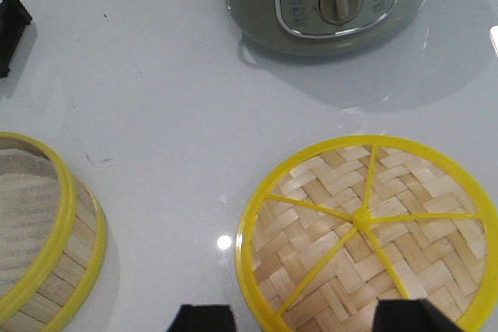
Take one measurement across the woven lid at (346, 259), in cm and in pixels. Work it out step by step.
Physical span: about 22.1 cm
Edge pixels: (246, 304), (488, 197)
Apparent span = sqrt((488 - 246)^2 + (304 - 197)^2) = 265 px
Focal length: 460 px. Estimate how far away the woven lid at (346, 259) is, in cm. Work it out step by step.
Distance from the camera = focal length * physical span / apparent span = 460 * 22.1 / 265 = 38.4 cm
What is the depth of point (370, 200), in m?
0.38
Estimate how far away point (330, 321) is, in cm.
34.4
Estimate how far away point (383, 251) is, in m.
0.36
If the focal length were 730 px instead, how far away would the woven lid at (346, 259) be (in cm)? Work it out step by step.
Distance from the camera = focal length * physical span / apparent span = 730 * 22.1 / 265 = 60.9 cm
